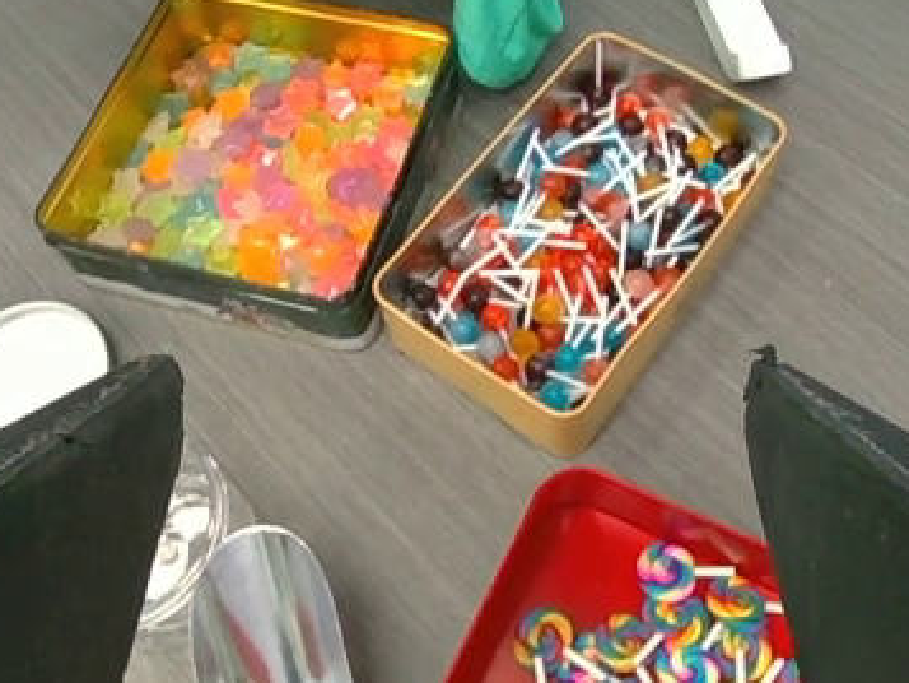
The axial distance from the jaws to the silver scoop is 2.0 in.
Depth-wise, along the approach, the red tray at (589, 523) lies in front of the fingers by 4.4 in.
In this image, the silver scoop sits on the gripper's left.
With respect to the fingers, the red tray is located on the right.
